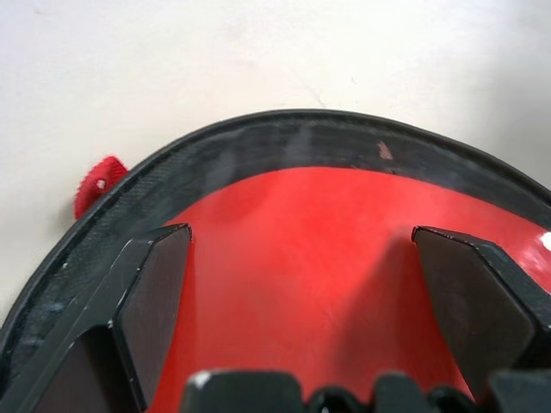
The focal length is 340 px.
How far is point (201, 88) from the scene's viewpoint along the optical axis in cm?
16.3

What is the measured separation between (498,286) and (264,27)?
7.07 inches

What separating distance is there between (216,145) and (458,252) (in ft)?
0.274

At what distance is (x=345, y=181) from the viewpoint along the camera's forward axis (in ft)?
0.396

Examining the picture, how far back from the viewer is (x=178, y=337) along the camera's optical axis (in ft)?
0.294

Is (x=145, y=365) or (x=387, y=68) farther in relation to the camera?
(x=387, y=68)

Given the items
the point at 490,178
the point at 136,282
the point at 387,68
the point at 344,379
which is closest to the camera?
the point at 136,282

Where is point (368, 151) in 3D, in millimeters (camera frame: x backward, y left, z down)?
(-129, -35, -21)

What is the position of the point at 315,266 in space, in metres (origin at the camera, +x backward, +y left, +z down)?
(-0.103, -0.012, 0.017)

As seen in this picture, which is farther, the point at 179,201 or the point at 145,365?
the point at 179,201

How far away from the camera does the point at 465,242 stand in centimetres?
7.7

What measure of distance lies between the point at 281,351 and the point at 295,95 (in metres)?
0.117

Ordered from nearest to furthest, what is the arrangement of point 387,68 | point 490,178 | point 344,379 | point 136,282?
point 136,282
point 344,379
point 490,178
point 387,68

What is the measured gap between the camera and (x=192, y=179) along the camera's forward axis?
115 millimetres

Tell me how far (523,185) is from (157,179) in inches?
5.19

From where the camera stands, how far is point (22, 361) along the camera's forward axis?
0.080 meters

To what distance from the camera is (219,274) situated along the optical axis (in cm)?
9.9

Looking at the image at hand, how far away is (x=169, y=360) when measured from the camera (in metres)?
0.086

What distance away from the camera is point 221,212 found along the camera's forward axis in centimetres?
11.0

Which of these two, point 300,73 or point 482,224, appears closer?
point 482,224

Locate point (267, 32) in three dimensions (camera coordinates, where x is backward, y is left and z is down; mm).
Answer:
(-190, 5, -99)

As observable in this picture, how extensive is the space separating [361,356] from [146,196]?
0.080m
